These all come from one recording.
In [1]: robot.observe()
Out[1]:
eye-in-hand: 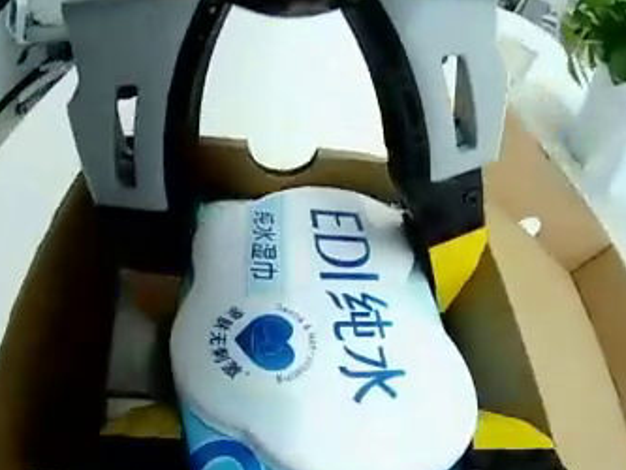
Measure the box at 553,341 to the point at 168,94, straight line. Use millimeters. 158
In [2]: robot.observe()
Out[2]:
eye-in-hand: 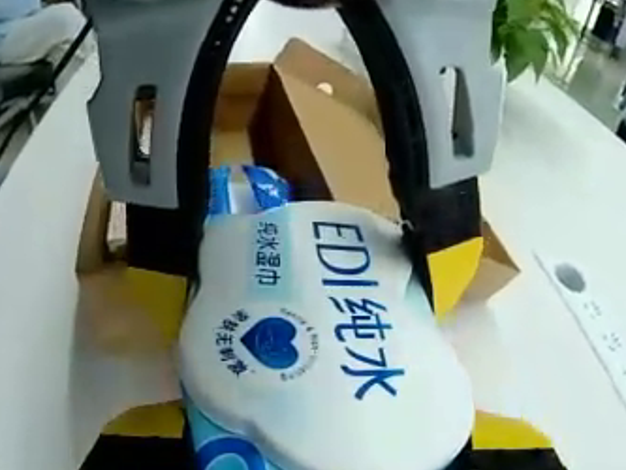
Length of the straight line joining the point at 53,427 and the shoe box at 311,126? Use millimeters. 302
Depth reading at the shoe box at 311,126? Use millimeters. 326
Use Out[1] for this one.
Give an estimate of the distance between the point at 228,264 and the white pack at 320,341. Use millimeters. 35
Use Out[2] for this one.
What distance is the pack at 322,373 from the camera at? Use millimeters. 86
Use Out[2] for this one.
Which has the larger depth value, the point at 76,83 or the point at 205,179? point at 76,83
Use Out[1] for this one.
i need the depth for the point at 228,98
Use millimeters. 348
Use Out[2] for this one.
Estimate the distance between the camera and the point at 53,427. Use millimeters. 191
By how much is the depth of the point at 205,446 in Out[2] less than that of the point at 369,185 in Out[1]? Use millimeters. 91
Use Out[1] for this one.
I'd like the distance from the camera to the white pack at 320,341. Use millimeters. 91
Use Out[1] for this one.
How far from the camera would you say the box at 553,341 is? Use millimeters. 134
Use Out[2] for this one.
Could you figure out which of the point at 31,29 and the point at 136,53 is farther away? point at 31,29
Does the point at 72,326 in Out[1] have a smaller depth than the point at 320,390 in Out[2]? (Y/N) N
